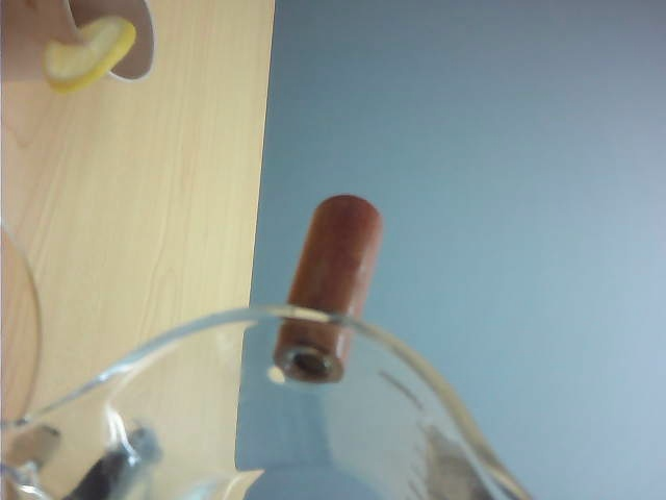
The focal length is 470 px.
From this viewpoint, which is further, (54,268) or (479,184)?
(479,184)

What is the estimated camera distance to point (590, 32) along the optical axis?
767 mm

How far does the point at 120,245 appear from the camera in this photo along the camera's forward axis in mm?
408

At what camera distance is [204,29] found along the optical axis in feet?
1.851

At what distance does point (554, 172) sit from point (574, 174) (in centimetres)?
3.1

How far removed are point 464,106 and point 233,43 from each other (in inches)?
15.52

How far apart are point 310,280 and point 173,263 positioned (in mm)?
419

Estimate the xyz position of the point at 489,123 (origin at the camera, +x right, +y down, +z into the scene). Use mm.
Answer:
(252, -209, 796)

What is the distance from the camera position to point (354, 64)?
85.0cm

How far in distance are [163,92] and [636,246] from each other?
71.6cm

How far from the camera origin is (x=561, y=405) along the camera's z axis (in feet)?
2.505

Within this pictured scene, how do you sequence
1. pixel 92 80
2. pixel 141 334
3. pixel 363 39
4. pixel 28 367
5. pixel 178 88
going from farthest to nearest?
pixel 363 39, pixel 178 88, pixel 141 334, pixel 28 367, pixel 92 80

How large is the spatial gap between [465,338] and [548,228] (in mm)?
225

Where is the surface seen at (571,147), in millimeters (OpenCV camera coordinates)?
(376, -163, 768)

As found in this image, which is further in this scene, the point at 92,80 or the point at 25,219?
the point at 25,219

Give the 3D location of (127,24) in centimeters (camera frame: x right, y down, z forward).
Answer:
(-11.1, -11.7, 24.9)

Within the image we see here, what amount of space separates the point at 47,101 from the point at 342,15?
646 mm

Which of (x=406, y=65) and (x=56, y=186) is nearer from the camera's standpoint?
(x=56, y=186)

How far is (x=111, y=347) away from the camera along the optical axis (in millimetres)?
394

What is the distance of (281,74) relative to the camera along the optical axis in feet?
2.861

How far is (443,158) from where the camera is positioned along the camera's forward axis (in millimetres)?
811

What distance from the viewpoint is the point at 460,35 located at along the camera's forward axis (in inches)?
31.91

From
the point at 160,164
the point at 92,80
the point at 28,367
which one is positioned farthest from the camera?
the point at 160,164
